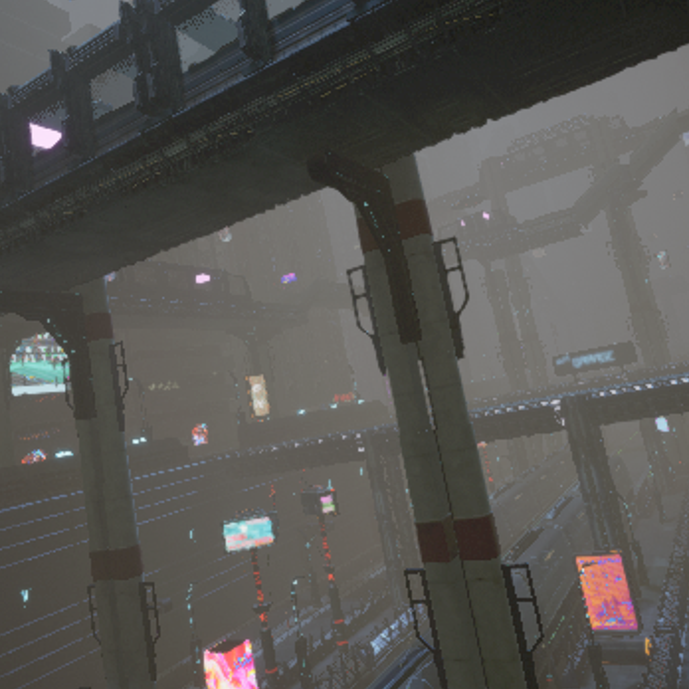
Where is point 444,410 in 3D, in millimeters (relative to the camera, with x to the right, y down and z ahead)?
(2802, 1789, 17715)

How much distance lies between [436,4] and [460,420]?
10.5 m

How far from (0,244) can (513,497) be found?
42.5 meters

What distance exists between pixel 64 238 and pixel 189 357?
4523 cm

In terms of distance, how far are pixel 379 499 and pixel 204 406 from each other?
1121 inches

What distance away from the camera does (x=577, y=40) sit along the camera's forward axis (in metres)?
12.6

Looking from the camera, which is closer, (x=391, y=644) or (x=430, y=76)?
(x=430, y=76)

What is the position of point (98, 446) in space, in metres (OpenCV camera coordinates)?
(-9.69, 3.93, 25.62)

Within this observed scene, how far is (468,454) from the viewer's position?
17369 millimetres

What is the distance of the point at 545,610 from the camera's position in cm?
3108

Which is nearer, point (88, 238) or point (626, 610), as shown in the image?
point (88, 238)

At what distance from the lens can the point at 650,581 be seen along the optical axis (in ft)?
129

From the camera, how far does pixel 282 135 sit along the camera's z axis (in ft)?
47.8

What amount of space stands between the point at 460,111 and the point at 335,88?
11.6 feet

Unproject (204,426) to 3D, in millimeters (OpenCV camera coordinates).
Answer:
(-13645, 7856, 63425)

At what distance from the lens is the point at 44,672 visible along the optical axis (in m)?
35.1

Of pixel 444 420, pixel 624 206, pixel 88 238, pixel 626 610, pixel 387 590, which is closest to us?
pixel 444 420

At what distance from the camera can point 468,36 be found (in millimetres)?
11713

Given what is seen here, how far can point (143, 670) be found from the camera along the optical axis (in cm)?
2400

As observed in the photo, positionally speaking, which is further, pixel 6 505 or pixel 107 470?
pixel 6 505

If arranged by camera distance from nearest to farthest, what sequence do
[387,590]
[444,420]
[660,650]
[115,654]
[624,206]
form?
[444,420] → [115,654] → [660,650] → [387,590] → [624,206]

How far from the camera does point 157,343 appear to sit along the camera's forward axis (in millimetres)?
60315

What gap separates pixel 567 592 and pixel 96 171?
1205 inches
